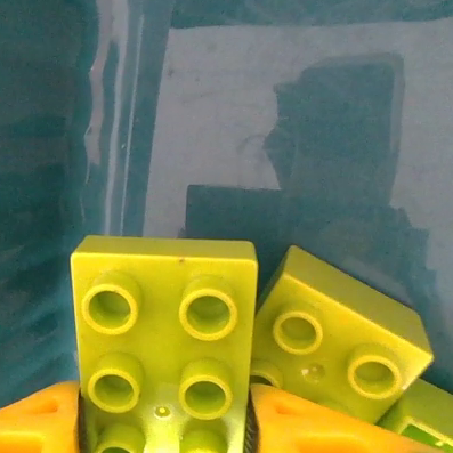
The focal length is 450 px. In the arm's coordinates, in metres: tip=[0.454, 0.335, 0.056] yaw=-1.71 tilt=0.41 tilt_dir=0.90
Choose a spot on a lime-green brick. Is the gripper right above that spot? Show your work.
Lime-green brick: pixel (163, 306)
Where the gripper would land: (171, 407)
Offset right in the picture ≈ 0.002 m
Offset up in the picture ≈ 0.028 m
Picture right, in the arm's axes = (cos(yaw), sin(yaw)) = (cos(-1.71), sin(-1.71)) = (-0.139, -0.990)
Picture up, in the arm's axes = (-sin(yaw), cos(yaw)) = (0.990, -0.139)
Move = offset right · picture right + offset up · picture up = 0.002 · (-0.139, -0.990) + 0.028 · (0.990, -0.139) = (0.027, -0.006) m
Goal = tip + move = (0.454, 0.335) + (0.027, -0.006) = (0.481, 0.329) m
Length of the move = √(0.027² + (-0.006)²) = 0.028 m
Lined up (within 0.02 m)? 0.028 ≥ 0.02, so no
